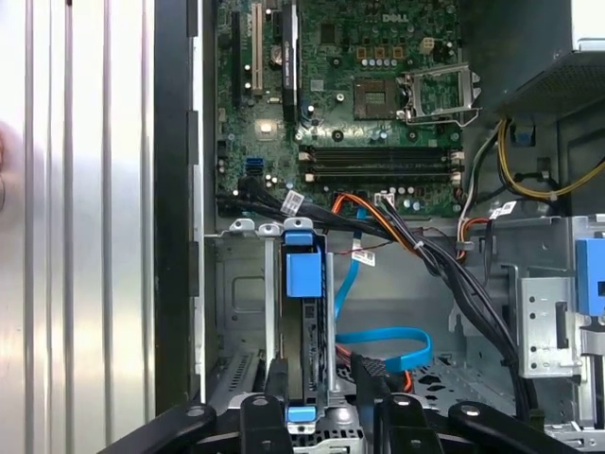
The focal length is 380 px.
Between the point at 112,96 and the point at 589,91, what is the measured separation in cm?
43.8

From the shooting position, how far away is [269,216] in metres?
0.32

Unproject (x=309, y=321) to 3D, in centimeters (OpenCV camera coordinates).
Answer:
(0.5, 5.5, 23.2)

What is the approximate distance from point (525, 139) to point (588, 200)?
88 millimetres

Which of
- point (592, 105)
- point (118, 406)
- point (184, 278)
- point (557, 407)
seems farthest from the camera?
point (118, 406)

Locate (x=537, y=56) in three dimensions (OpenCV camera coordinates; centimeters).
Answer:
(17.2, -12.8, 26.9)

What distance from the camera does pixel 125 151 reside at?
0.39 meters

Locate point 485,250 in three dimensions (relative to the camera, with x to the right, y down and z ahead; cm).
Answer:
(15.2, 1.4, 30.7)

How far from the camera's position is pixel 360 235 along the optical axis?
0.33m

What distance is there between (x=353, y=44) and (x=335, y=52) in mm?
20

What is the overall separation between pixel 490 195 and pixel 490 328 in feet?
0.56

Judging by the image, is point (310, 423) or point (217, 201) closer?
point (310, 423)

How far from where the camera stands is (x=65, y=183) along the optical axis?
382 mm

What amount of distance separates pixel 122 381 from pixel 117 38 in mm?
356

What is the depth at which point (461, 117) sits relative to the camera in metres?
0.36

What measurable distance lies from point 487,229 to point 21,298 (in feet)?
1.48

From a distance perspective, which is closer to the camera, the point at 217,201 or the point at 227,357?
the point at 217,201

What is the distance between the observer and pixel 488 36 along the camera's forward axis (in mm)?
335

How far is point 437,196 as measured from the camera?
0.37 meters

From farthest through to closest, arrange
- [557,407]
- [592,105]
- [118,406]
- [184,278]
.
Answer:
[118,406]
[592,105]
[557,407]
[184,278]

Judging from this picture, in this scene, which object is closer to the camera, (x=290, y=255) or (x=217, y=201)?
(x=290, y=255)

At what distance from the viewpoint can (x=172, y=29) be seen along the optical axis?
0.700ft

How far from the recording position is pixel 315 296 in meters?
0.23
